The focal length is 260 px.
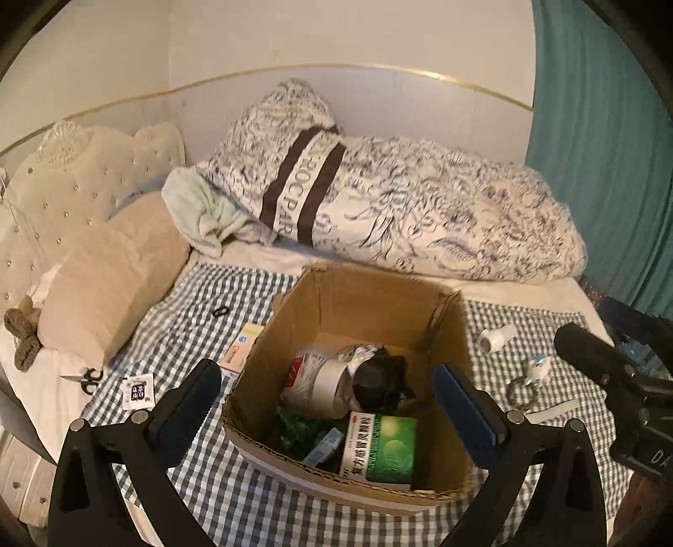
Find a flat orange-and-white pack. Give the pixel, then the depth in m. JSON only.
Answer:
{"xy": [245, 342], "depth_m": 0.417}

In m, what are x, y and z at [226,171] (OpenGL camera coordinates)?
(-0.257, 0.301, -0.585)

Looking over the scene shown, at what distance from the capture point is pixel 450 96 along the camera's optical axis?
850mm

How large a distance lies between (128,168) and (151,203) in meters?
0.681

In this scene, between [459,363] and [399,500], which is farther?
[459,363]

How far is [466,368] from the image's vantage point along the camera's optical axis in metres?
0.244

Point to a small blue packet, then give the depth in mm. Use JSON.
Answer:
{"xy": [325, 447], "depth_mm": 258}

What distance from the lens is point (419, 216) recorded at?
0.554 metres

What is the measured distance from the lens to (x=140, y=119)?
37.40 inches

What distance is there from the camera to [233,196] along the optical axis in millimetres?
592

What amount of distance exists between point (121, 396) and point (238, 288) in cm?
33.5

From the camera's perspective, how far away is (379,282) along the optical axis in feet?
1.207

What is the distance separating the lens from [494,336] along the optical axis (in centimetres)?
40.9

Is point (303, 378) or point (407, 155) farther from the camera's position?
point (407, 155)

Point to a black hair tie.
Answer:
(220, 311)

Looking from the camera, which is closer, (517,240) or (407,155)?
(517,240)

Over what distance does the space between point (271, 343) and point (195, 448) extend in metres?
0.203

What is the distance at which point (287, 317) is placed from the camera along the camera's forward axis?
33.2cm

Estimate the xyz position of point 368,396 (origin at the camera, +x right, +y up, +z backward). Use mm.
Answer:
(51, -129, -292)

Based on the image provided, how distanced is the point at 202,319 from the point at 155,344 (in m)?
0.111

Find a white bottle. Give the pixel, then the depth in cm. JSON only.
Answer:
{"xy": [497, 335], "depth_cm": 41.1}

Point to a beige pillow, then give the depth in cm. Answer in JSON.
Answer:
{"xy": [112, 291], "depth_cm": 38.8}

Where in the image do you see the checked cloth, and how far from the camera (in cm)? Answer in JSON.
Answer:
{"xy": [218, 496], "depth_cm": 23.3}
